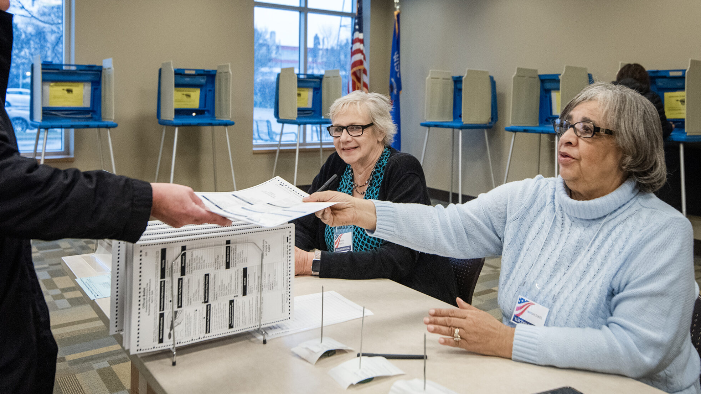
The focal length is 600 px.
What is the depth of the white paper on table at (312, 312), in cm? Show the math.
Endpoints: (264, 328), (361, 307)
True size ≈ 24.3 cm
Size in pixels = √((361 - 264)² + (328 - 307)²) = 99 px
Distance = focal length · true size / size in pixels = 600 · 24.3 / 99 = 147.3 cm
